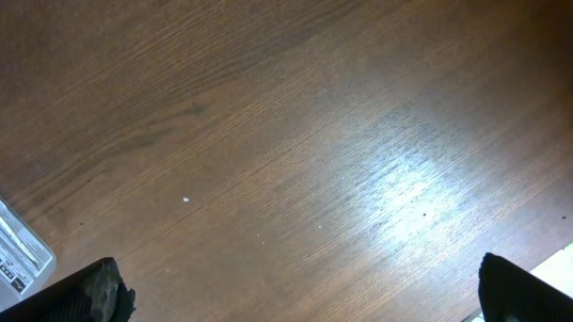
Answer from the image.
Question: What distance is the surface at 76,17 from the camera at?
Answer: 267 mm.

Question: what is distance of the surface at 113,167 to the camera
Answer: 299 mm.

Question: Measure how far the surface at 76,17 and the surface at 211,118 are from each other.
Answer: 130 mm.

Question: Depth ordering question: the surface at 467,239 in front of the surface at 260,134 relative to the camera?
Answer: Nope.

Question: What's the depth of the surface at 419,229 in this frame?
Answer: 376 mm.

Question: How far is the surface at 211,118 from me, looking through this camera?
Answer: 306 mm.

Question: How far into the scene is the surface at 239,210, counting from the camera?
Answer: 331 mm.

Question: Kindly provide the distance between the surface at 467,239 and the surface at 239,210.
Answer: 260 mm.

